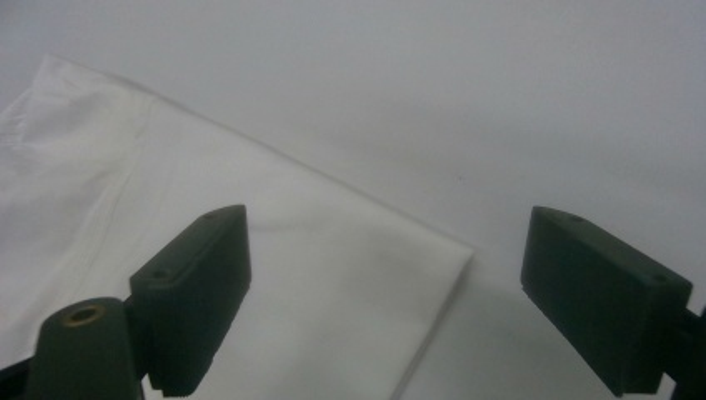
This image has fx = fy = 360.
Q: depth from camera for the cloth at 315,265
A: 144 millimeters.
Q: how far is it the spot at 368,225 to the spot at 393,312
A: 36 millimeters.
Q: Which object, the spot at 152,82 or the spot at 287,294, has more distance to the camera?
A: The spot at 152,82.
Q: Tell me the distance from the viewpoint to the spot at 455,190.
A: 151 millimeters.
